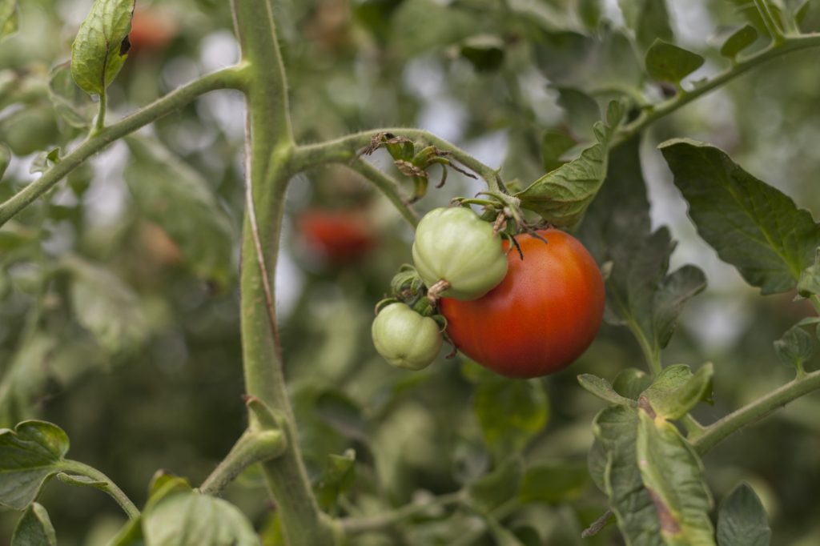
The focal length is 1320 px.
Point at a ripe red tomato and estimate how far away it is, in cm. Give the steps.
Position in the image: (532, 309)
Edge pixels: (470, 356), (594, 263)
Span in the image = √((594 - 470)² + (356 - 263)²) = 155 px
Real span ≈ 6.7 cm
Distance from the camera = focal length × real span / span in the image = 1320 × 6.7 / 155 = 57.1 cm
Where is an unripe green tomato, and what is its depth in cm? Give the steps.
Position in the image: (458, 252)
Edge pixels: (421, 219), (496, 285)
Span in the image = √((496 - 421)² + (285 - 219)²) = 100 px
Real span ≈ 4.1 cm
Distance from the camera = focal length × real span / span in the image = 1320 × 4.1 / 100 = 54.1 cm
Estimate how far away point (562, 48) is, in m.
0.706
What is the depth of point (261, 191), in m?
0.590
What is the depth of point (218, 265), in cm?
78.1
